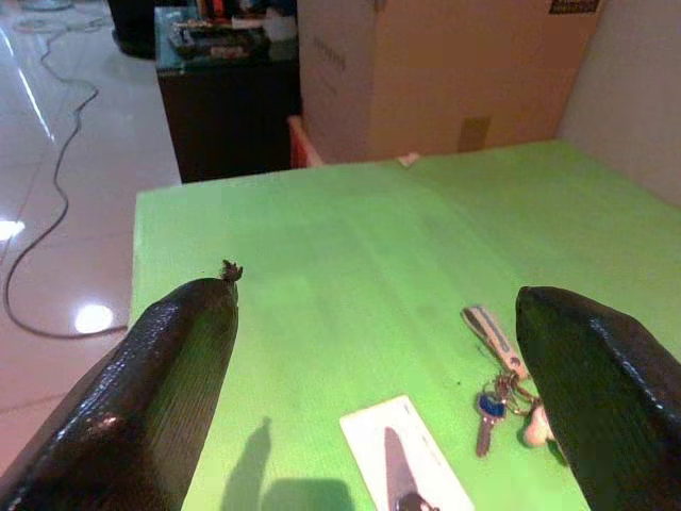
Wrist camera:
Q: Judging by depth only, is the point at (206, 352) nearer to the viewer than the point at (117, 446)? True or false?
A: False.
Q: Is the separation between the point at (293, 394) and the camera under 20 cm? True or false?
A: False.
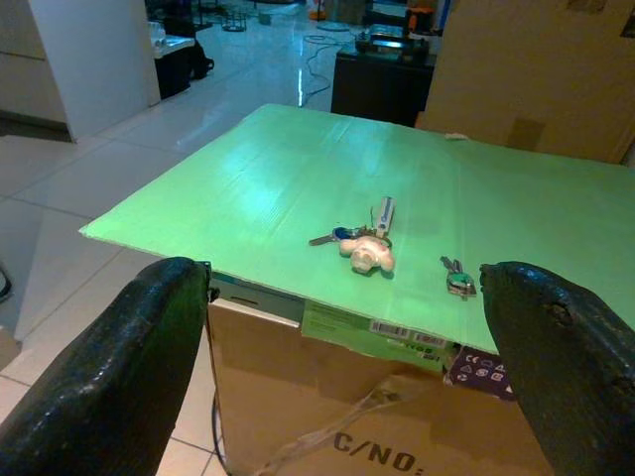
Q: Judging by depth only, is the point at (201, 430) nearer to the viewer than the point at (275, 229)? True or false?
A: False.
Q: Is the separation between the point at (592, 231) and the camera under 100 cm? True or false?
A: True.
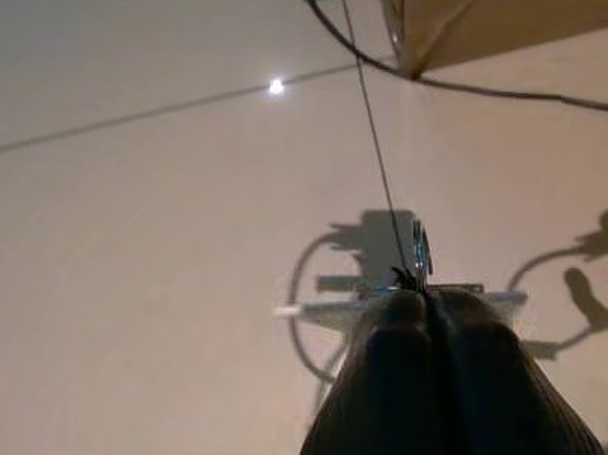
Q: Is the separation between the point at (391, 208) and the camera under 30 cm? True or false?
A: False.
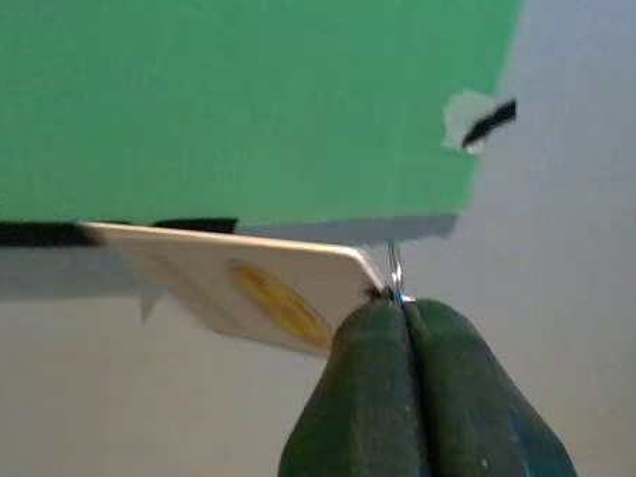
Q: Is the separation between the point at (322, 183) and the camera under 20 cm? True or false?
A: False.
